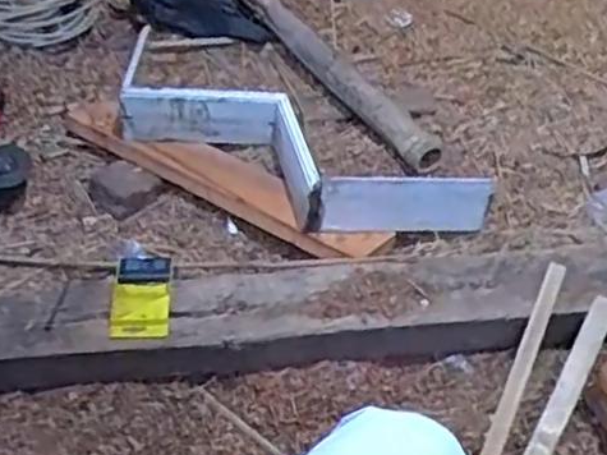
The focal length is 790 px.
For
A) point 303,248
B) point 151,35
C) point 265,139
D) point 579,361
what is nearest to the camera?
point 579,361

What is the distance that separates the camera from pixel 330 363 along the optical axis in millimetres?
1033

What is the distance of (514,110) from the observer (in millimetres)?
1372

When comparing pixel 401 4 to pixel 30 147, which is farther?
pixel 401 4

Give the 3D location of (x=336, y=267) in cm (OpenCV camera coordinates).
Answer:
(4.5, 5.4, 106.2)

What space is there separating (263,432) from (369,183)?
1.225 ft

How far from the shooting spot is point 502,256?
1.081 metres

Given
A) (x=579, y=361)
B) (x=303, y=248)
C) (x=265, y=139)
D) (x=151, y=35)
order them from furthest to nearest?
(x=151, y=35), (x=265, y=139), (x=303, y=248), (x=579, y=361)

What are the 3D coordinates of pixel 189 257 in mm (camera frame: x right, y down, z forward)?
(-170, 45, 1181)

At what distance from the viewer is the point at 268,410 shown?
39.97 inches

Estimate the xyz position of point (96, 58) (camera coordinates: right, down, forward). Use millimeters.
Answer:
(-394, -321, 1515)

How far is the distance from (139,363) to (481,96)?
78.0cm

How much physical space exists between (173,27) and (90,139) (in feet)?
1.238

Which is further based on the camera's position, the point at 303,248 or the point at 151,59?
the point at 151,59

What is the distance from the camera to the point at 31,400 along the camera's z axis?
0.997 metres

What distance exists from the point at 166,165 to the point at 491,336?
1.942ft

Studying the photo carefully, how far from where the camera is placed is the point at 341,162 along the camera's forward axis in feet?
4.252

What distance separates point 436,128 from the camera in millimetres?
1372

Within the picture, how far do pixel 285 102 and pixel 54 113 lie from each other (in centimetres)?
43.4

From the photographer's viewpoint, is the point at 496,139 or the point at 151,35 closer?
the point at 496,139

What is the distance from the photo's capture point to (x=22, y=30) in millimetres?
1548

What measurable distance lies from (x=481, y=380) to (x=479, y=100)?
569mm

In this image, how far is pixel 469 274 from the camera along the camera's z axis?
106.8 cm
